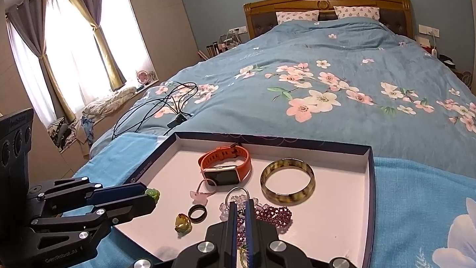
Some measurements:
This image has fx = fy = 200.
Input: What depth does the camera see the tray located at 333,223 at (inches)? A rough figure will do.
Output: about 7 inches
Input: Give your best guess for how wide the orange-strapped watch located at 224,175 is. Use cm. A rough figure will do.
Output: about 6 centimeters
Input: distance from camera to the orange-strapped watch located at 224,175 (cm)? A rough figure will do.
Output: about 24 centimeters
